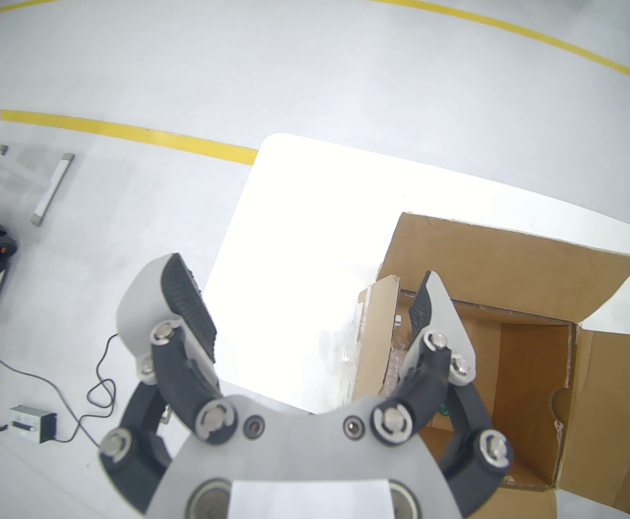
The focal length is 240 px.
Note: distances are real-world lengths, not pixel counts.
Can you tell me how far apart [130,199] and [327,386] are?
1468 mm

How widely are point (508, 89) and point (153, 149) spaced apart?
2.15 metres

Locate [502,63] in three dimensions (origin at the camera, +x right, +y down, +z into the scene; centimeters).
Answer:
(123.2, -125.2, 132.9)

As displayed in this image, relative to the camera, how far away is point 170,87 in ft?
4.75

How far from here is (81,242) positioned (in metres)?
1.26

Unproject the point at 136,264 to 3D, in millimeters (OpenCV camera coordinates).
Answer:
(-898, 7, 1212)

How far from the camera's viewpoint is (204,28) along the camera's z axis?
1544 mm

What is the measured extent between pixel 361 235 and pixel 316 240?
0.10 metres

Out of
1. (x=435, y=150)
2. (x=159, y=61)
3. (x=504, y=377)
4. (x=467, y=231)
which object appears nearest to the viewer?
(x=467, y=231)

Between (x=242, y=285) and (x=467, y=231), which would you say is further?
(x=242, y=285)

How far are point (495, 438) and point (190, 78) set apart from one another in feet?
6.67

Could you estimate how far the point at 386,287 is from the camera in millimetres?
256

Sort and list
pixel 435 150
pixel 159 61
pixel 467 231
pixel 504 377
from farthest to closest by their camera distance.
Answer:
pixel 159 61 > pixel 435 150 > pixel 504 377 > pixel 467 231

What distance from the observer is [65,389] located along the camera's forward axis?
108.8cm

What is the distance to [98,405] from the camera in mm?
1064

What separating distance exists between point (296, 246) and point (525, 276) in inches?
15.43

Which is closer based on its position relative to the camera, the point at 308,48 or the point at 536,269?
the point at 536,269

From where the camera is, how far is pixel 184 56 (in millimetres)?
1497

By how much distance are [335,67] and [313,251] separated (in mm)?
1481

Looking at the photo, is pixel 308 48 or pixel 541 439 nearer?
pixel 541 439

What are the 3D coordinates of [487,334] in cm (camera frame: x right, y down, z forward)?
(36.8, 14.6, 46.2)

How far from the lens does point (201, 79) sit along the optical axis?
4.740 ft

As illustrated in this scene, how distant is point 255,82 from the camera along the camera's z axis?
1.41 m
